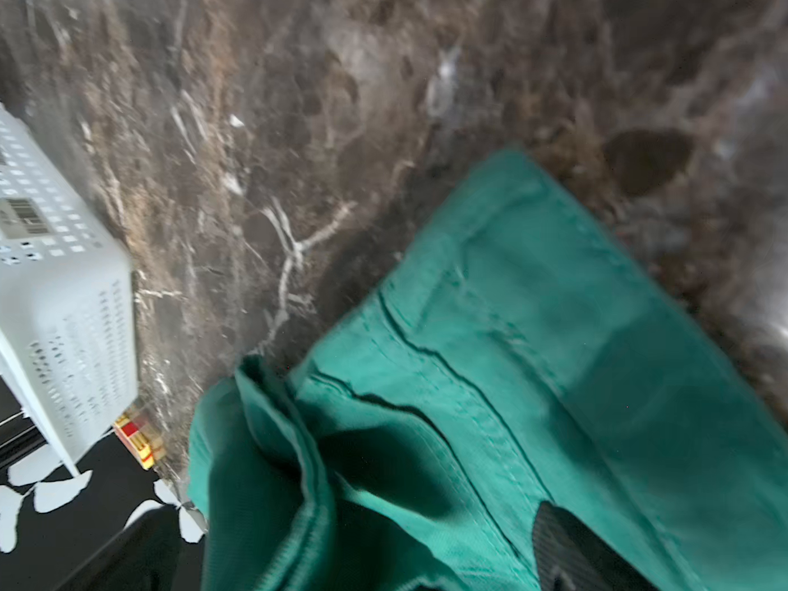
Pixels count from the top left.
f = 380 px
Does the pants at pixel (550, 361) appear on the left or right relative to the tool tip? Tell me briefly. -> Hmm, right.
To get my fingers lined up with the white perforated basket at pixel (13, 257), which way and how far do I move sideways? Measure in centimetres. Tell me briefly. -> It's 22.9 centimetres to the left.
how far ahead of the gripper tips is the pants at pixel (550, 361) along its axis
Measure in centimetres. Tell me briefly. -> Looks like 2.5 centimetres.
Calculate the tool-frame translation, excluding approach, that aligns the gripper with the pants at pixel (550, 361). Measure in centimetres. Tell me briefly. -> Shift 5.4 centimetres to the right and 2.6 centimetres up.
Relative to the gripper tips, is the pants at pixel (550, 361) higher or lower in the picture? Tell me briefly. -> In the picture, the pants at pixel (550, 361) appears higher than the gripper tips.
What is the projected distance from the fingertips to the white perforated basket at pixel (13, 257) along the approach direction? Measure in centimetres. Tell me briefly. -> 17.1 centimetres forward.
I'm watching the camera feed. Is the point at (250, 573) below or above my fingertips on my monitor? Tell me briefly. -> In the image, the point at (250, 573) is below the fingertips.
